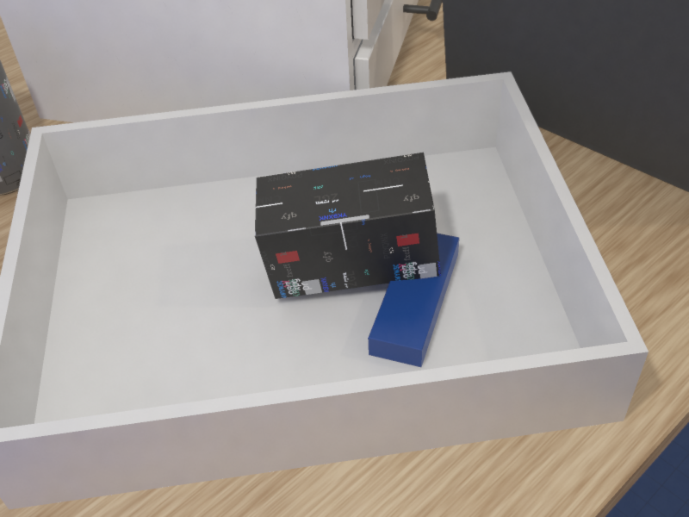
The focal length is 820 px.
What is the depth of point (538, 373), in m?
0.490
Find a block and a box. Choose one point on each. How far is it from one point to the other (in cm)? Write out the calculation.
Block: pixel (412, 311), depth ≈ 58.6 cm
Box: pixel (347, 226), depth ≈ 56.4 cm
Gap across the image ≈ 7.6 cm
Depth gap = 58.6 − 56.4 = 2.2 cm
Straight-line distance = √(gap across the image² + depth gap²) = √(7.6² + 2.2²) = 7.9 cm
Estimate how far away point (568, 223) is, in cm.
57.3
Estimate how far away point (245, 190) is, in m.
0.716
